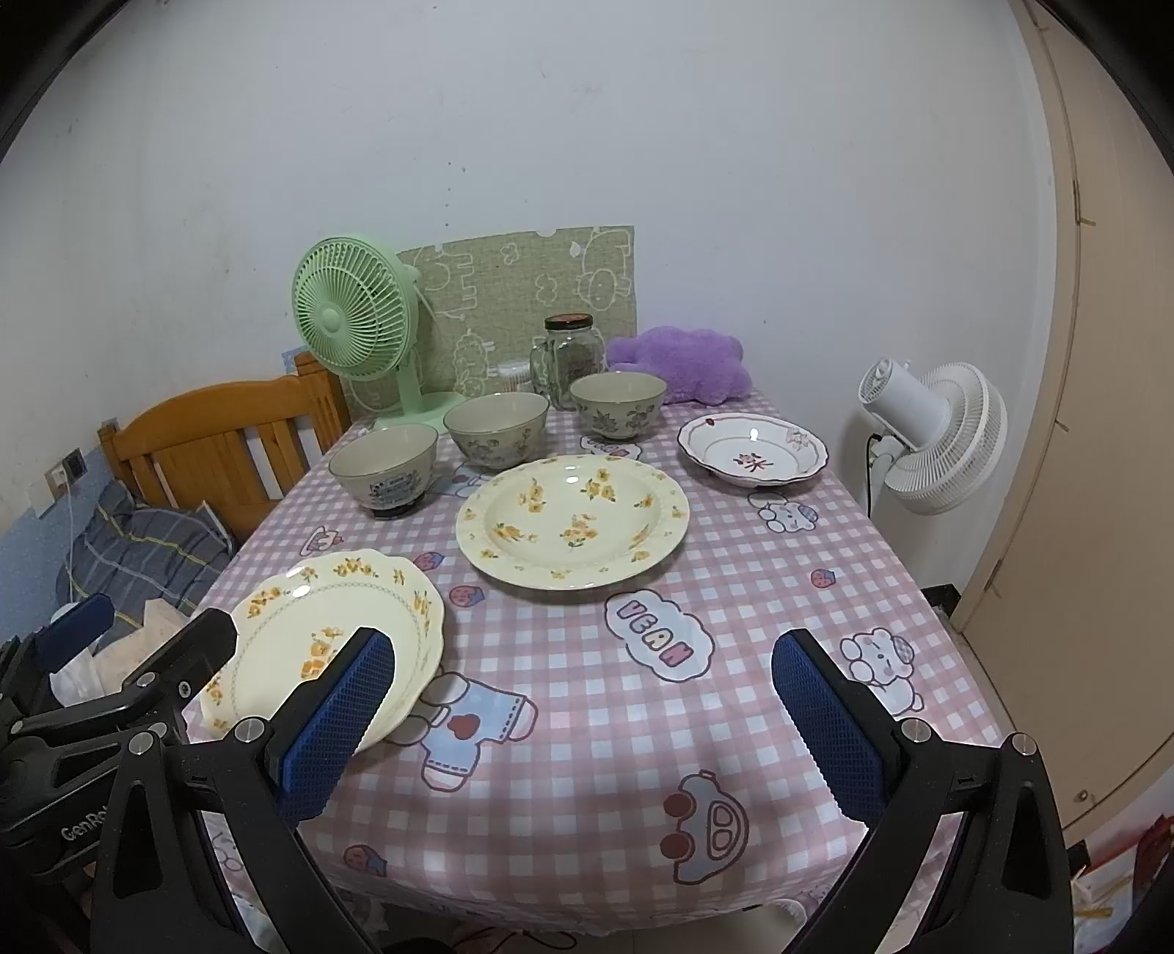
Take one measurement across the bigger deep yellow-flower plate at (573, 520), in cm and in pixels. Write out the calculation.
True span ≈ 20.3 cm
Edges: (455, 531), (689, 514)
Apparent span = √((689 − 455)² + (531 − 514)²) = 235 px
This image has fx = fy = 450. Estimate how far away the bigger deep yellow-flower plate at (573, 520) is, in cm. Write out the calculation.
Distance = focal length × true span ÷ apparent span = 450 × 20.3 ÷ 235 = 38.9 cm
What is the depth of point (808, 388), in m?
0.768
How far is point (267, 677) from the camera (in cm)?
27.0
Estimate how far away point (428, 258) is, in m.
0.648
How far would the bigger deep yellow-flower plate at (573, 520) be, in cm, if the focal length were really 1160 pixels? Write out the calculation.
Distance = focal length × true span ÷ apparent span = 1160 × 20.3 ÷ 235 = 100.2 cm
